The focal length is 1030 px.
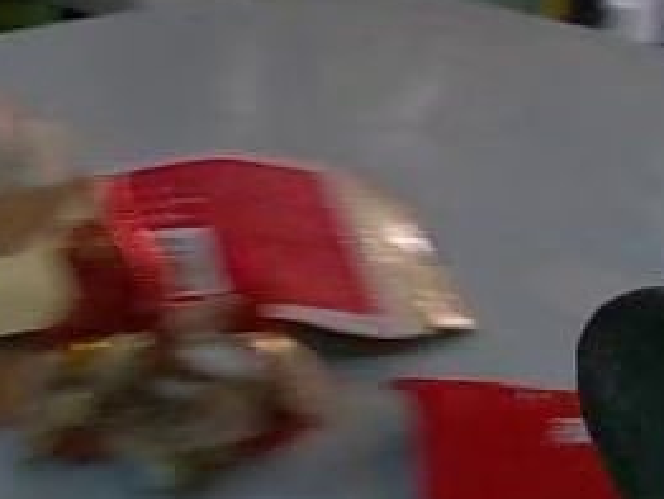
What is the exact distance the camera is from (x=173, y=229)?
0.324 meters

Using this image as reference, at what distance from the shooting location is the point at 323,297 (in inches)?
12.62

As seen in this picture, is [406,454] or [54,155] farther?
[54,155]

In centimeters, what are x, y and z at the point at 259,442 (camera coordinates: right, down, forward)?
(-1.9, 4.8, 25.7)

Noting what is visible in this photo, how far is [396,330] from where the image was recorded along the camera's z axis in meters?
0.327

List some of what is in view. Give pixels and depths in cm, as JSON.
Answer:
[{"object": "packet", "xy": [508, 495], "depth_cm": 23.3}]

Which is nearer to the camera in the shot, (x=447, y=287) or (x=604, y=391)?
(x=604, y=391)

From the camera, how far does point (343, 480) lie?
0.271 meters

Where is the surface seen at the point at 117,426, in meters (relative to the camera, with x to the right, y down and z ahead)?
(-0.052, 0.043, 0.242)

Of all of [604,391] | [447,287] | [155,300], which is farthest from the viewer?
[447,287]

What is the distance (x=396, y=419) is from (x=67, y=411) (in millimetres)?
100

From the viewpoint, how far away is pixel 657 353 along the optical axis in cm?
9.3

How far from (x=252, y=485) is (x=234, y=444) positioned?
0.019 meters

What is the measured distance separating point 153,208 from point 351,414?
3.70 inches

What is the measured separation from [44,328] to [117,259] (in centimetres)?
3.8

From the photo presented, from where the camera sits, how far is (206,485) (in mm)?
259

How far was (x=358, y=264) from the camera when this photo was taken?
34.5 centimetres

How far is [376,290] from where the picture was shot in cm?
33.8
